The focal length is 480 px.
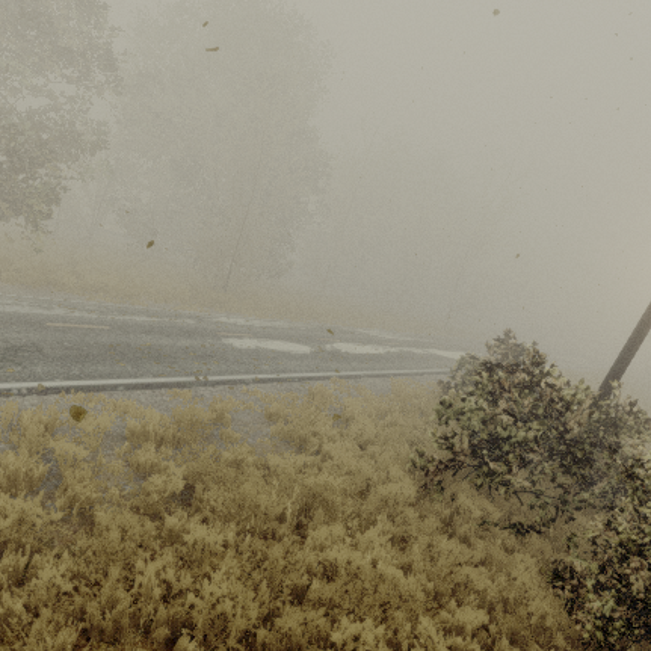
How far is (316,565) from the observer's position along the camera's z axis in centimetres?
537

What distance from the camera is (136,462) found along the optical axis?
6.81m

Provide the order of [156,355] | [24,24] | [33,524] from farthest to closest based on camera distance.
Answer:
1. [24,24]
2. [156,355]
3. [33,524]

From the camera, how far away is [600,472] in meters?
8.59

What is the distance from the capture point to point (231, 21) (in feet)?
98.9

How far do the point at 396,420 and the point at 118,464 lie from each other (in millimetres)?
6553

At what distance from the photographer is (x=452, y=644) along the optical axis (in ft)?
15.1

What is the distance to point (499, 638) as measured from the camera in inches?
203

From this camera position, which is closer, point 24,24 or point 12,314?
point 12,314

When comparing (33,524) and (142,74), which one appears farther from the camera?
(142,74)

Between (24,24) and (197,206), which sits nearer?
(24,24)

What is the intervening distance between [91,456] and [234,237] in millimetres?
20981

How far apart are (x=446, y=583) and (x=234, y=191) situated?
22332mm

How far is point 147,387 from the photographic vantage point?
10.00 meters

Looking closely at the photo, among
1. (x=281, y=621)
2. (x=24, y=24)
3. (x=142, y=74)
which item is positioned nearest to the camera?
(x=281, y=621)

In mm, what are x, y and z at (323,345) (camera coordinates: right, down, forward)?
(-12, 807, 18750)

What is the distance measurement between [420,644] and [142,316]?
1349cm

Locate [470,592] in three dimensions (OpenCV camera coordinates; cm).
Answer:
(183, 337, 574)

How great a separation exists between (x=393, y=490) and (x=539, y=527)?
2602mm

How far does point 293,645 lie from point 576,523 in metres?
5.95

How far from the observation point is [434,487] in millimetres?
8037

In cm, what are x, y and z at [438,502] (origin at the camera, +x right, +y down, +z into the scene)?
(181, 282, 739)
